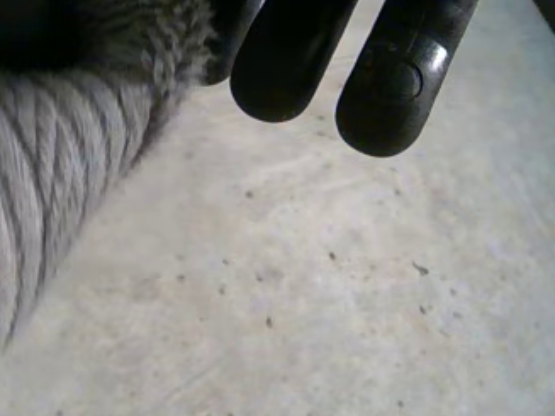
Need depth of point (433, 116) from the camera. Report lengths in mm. 958 millimetres.
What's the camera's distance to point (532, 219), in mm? 1004 millimetres.
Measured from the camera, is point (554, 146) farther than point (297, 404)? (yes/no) Yes.
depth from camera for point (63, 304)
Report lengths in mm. 524 millimetres.
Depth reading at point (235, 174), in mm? 690 millimetres.
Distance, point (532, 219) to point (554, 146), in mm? 195 millimetres.
